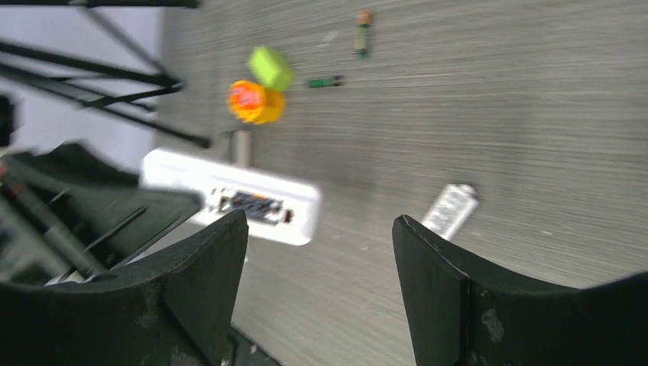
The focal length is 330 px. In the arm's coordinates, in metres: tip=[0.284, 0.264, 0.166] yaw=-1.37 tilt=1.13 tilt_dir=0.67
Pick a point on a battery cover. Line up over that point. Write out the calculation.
Battery cover: at (451, 210)
Going straight down, the gripper lands at: (448, 214)
Offset right in the picture ≈ 0.002 m
Offset up in the picture ≈ 0.004 m
Picture right, in the arm's axes = (cos(yaw), sin(yaw)) = (cos(-1.37), sin(-1.37)) = (0.199, -0.980)
Picture up, in the arm's axes = (-sin(yaw), cos(yaw)) = (0.980, 0.199)
Move = offset right × picture right + offset up × picture up = 0.002 × (0.199, -0.980) + 0.004 × (0.980, 0.199) = (0.004, -0.001) m
Target = tip + move = (0.284, 0.264) + (0.004, -0.001) = (0.288, 0.263) m
Length of the move = √(0.004² + (-0.001)²) = 0.004 m
Lined up before moving (within 0.02 m)? 0.004 < 0.02, so yes
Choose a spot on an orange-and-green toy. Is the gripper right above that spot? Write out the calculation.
Orange-and-green toy: at (258, 92)
Going straight down, the gripper lands at: (448, 214)
Offset right in the picture ≈ -0.193 m
Offset up in the picture ≈ 0.130 m
Picture right, in the arm's axes = (cos(yaw), sin(yaw)) = (cos(-1.37), sin(-1.37)) = (0.199, -0.980)
Picture up, in the arm's axes = (-sin(yaw), cos(yaw)) = (0.980, 0.199)
Move = offset right × picture right + offset up × picture up = -0.193 × (0.199, -0.980) + 0.130 × (0.980, 0.199) = (0.089, 0.215) m
Target = tip + move = (0.284, 0.264) + (0.089, 0.215) = (0.373, 0.479) m
Length of the move = √(0.089² + 0.215²) = 0.233 m
Lined up (within 0.02 m)? 0.233 ≥ 0.02, so no
